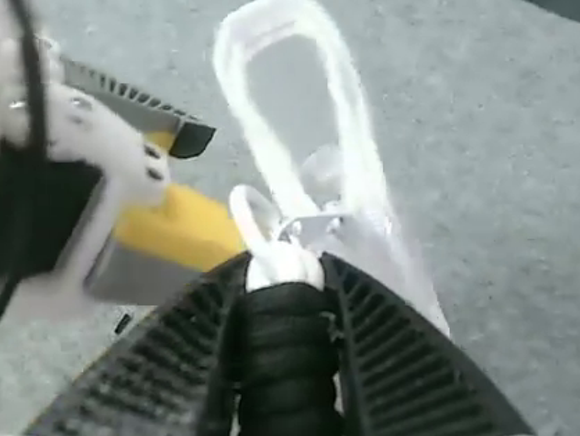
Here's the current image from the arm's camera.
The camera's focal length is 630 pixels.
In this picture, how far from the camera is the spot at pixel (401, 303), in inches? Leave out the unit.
4.5

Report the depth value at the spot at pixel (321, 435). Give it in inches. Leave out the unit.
4.3

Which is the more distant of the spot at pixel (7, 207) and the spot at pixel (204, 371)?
spot at pixel (7, 207)

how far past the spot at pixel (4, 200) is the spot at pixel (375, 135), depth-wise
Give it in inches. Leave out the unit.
12.0

